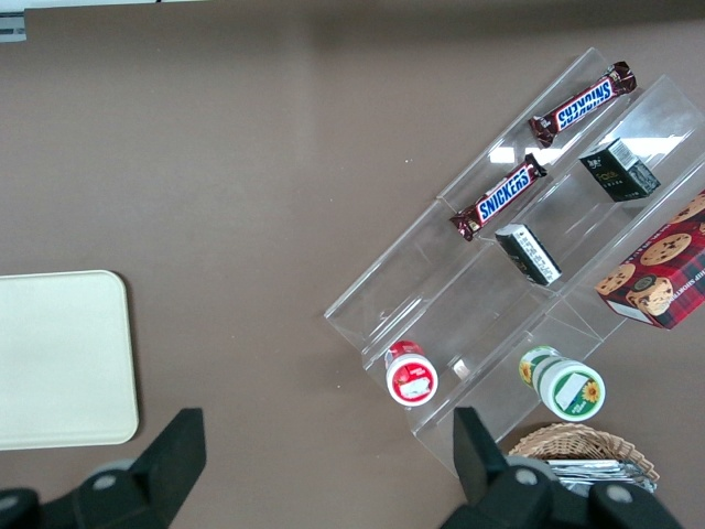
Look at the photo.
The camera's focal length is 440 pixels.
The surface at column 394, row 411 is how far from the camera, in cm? 62.6 cm.
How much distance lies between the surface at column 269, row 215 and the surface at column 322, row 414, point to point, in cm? 29.2 cm.
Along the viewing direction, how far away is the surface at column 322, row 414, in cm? 62.4 cm.
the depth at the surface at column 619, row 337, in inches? 24.3 in.
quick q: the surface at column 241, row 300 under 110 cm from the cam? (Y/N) Y.
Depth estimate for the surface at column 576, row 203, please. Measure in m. 0.601 m.
